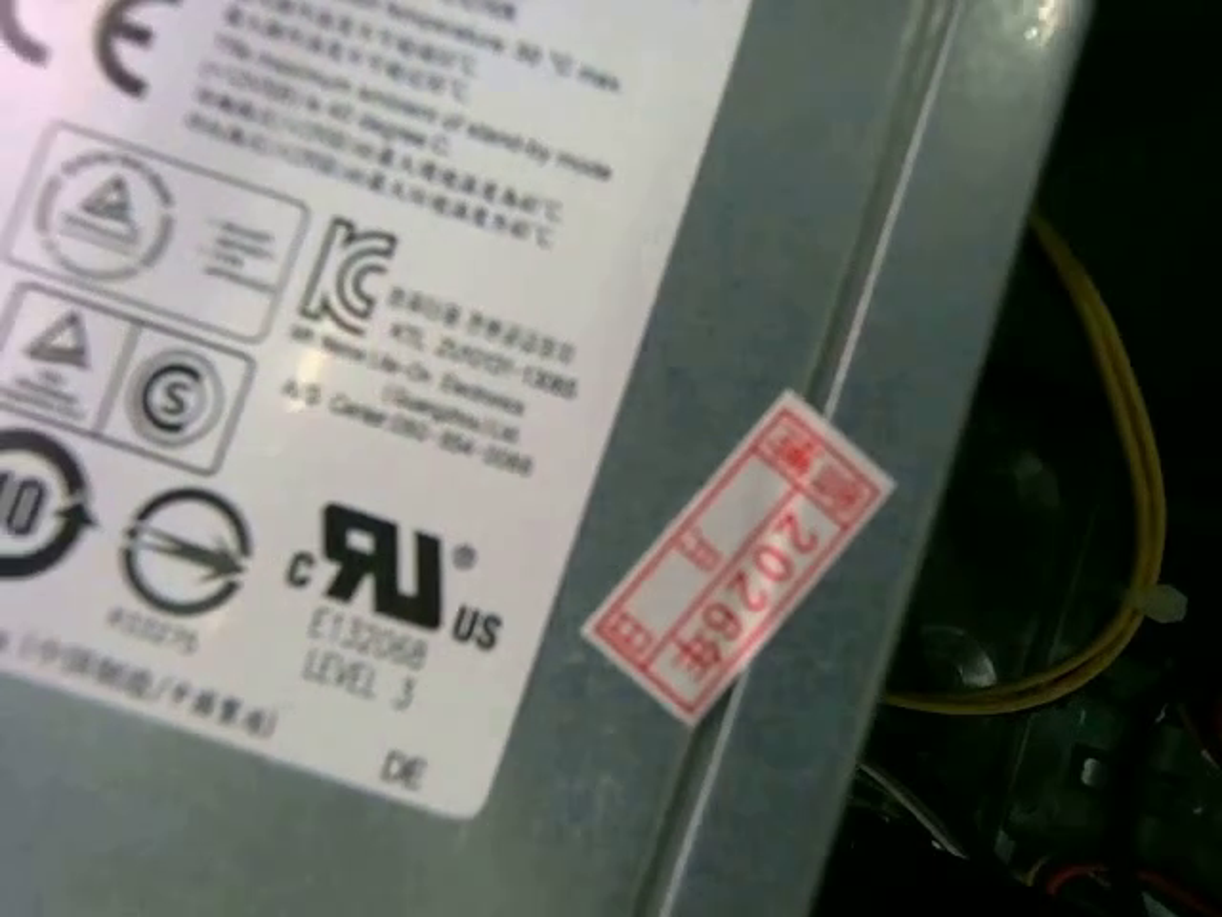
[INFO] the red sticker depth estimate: 0.04 meters
